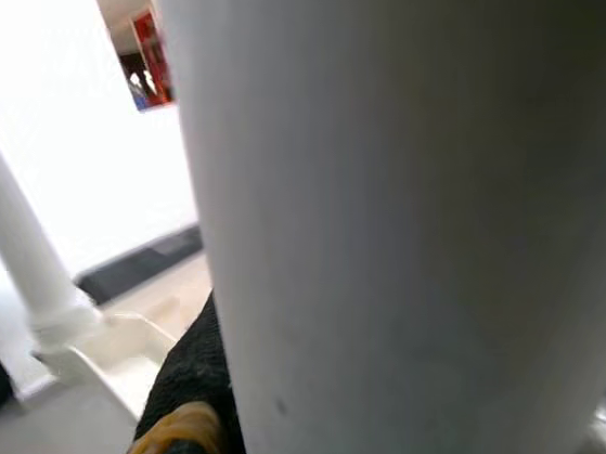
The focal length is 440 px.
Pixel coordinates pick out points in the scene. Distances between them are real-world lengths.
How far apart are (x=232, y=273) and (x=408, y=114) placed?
0.106 feet

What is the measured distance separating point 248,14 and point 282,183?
0.059 ft

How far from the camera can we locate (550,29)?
0.039 m

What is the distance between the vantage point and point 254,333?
62mm

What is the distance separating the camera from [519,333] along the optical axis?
0.052 m

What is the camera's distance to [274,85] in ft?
0.152

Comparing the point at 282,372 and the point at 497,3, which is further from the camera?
the point at 282,372

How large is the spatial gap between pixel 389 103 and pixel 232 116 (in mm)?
19

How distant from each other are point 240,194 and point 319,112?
0.051ft

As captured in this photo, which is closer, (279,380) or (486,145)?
(486,145)

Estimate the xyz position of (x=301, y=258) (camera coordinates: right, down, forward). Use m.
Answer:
(0.000, 0.004, 0.053)

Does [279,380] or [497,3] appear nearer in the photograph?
[497,3]

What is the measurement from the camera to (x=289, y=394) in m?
0.063

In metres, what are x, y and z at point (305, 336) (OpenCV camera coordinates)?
(0.000, 0.014, 0.057)

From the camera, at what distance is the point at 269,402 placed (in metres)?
0.065

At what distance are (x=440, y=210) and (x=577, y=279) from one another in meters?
0.019

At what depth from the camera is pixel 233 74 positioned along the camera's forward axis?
0.159 feet

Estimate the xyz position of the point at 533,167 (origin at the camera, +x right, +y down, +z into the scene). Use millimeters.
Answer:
(23, -6, 43)

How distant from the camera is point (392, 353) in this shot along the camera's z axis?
2.14 inches

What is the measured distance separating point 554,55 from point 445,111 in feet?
0.036

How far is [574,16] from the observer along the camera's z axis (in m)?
0.038
